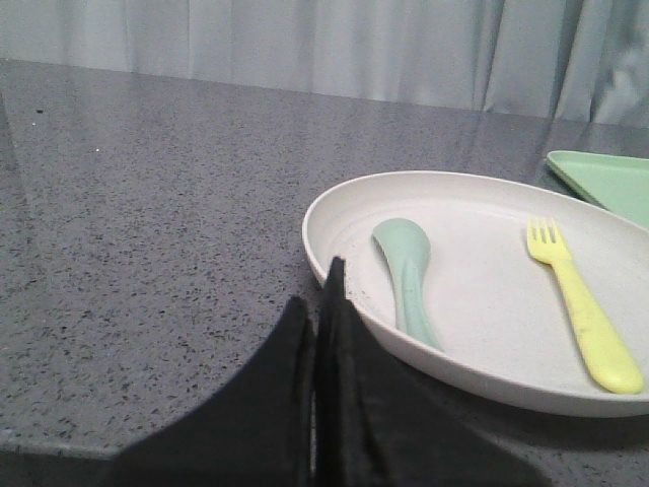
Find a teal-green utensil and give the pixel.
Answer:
(406, 268)

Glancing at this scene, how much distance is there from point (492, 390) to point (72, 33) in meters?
0.754

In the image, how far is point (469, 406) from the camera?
0.208 m

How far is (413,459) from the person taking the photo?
0.061 metres

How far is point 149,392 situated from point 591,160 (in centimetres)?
49.9

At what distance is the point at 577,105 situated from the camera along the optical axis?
0.746 metres

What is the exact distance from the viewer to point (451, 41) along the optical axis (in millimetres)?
709

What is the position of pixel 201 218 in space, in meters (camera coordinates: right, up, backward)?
(-0.084, 0.002, -0.338)

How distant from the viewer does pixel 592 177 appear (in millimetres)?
495

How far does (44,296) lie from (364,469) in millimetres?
229

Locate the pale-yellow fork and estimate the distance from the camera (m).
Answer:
(583, 309), 0.263 m

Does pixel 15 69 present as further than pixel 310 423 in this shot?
Yes

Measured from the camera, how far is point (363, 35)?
714 millimetres

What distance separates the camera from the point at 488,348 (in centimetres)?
24.1

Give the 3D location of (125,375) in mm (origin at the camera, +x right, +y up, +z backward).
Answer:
(-82, -63, -204)

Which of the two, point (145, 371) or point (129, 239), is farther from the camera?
point (129, 239)

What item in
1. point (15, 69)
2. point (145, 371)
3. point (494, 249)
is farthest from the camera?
point (15, 69)

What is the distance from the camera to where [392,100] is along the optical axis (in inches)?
29.49

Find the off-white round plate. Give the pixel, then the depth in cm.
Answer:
(477, 203), 37.3 cm

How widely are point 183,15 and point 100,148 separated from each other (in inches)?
13.79
